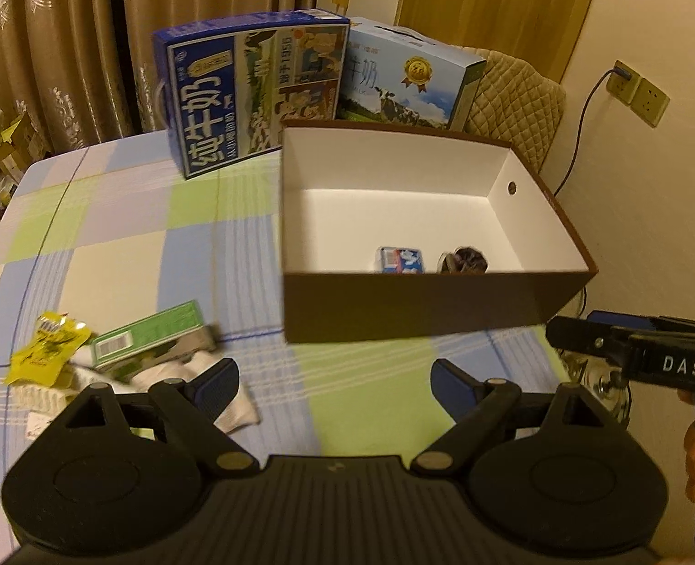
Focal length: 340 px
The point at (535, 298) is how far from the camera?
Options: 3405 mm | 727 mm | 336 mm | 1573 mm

336 mm

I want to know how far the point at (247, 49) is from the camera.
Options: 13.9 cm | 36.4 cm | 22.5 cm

36.4 cm

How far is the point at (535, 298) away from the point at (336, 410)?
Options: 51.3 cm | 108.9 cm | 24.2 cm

24.2 cm

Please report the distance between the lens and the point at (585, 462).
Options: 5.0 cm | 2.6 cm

5.0 cm

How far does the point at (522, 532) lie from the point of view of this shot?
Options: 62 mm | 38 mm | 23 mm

38 mm

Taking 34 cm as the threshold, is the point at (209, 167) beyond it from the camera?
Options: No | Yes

Yes

